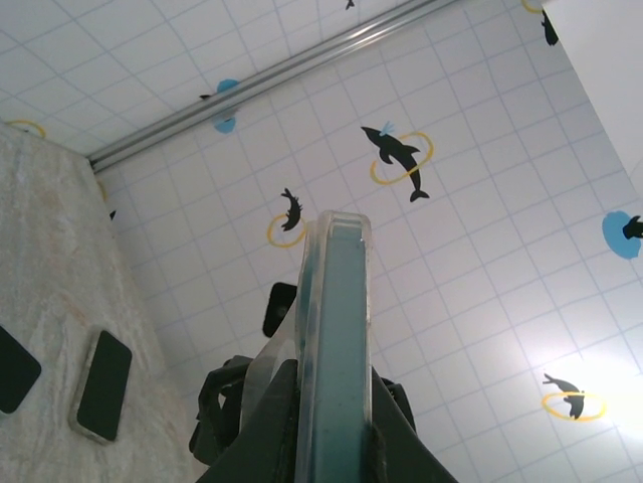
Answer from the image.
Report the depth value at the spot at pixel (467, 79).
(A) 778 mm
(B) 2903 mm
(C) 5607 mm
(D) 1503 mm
(A) 778 mm

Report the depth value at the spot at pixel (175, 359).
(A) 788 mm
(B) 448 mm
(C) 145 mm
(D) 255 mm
(A) 788 mm

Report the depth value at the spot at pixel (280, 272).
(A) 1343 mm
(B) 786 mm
(B) 786 mm

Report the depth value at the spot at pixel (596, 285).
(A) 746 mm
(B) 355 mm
(A) 746 mm

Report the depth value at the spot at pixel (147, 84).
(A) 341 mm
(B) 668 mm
(B) 668 mm

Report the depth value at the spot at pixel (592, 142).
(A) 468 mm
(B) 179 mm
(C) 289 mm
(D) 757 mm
(D) 757 mm

